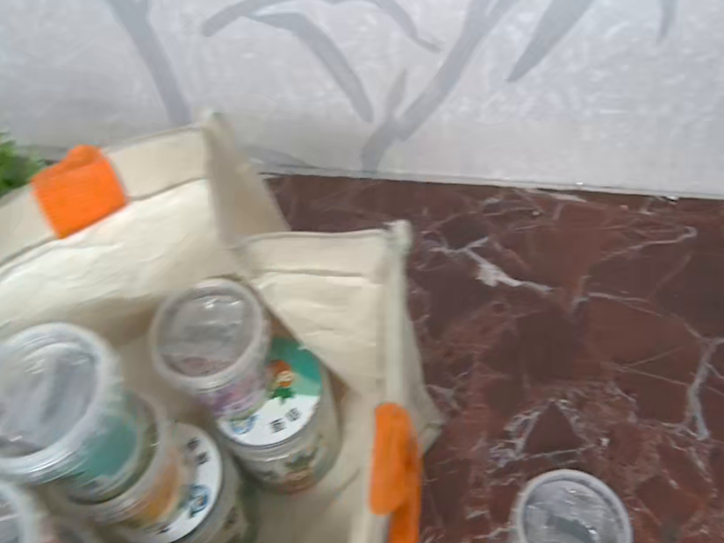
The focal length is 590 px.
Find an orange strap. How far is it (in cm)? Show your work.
Position in the image: (80, 190)
Edge pixels: (40, 208), (114, 169)
Size in pixels = sqrt((114 - 40)^2 + (208 - 169)^2) = 84 px
Physical size ≈ 4.0 cm
Depth = focal length * physical size / size in pixels = 590 * 4.0 / 84 = 28.1 cm
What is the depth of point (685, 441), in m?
0.442
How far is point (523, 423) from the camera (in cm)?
46.1
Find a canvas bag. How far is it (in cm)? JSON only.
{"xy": [139, 219], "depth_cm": 30.4}
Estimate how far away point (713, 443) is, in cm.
43.9
